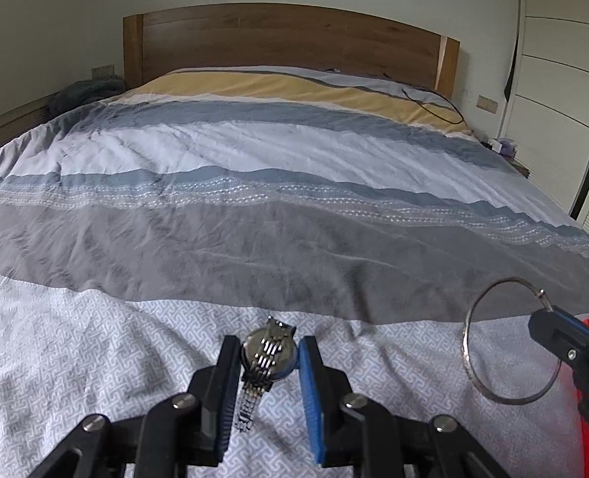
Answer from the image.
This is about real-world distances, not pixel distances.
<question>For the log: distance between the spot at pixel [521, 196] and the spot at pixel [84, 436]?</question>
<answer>~0.829 m</answer>
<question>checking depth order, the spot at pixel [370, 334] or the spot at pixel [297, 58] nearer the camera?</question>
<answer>the spot at pixel [370, 334]</answer>
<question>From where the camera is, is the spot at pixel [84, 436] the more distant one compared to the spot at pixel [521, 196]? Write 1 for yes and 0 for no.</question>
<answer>0</answer>
